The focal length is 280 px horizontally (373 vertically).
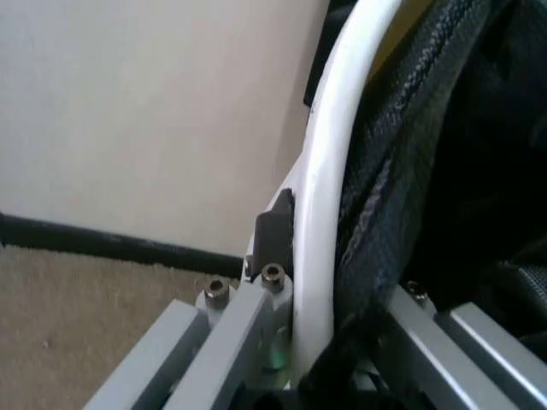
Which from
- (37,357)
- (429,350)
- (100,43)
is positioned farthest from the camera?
(37,357)

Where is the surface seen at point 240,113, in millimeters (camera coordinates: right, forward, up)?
(-47, 424, 109)

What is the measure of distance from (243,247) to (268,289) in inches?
19.67

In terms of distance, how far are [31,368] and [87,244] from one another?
0.17 m

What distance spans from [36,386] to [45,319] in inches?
3.26

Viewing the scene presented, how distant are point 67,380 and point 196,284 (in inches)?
9.45

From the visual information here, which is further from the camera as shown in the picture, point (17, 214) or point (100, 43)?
point (17, 214)

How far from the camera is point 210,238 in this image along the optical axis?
56.1cm

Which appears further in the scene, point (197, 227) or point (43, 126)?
point (197, 227)

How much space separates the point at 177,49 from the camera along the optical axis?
368 millimetres

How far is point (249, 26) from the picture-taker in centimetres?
36.0

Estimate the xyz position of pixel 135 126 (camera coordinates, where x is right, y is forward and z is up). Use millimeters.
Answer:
(-209, 421, 94)

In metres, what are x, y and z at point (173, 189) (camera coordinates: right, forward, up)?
(-0.173, 0.489, 0.025)

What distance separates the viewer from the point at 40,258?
0.51 meters

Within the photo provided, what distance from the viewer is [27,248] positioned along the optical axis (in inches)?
20.18

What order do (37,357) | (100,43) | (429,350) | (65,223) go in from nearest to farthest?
1. (429,350)
2. (100,43)
3. (37,357)
4. (65,223)

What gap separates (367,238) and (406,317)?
0.02 metres

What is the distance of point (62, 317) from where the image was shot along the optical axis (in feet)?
1.54

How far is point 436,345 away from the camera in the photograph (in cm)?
6.8

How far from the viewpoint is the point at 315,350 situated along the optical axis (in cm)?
8.3

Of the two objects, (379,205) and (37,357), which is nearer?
(379,205)

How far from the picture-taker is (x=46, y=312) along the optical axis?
0.47m

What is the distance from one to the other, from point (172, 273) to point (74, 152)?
248 millimetres
